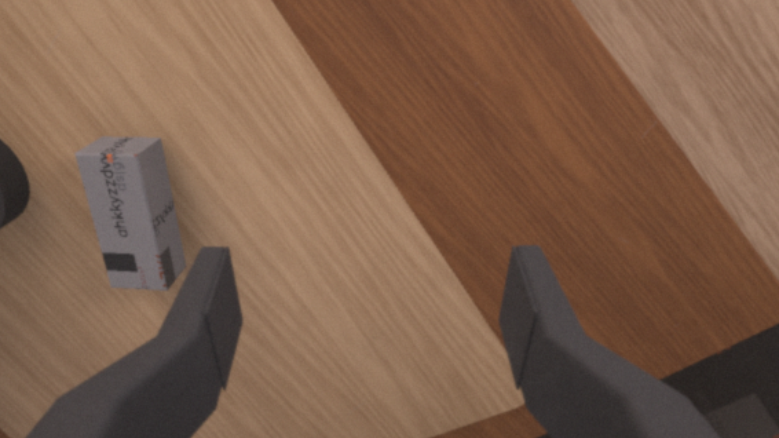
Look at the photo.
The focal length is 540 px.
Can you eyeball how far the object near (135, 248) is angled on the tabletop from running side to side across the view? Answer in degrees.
About 90°
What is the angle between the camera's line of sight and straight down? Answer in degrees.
About 29°
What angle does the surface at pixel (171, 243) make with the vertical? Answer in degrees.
About 0°
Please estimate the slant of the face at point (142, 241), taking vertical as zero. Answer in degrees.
About 90°
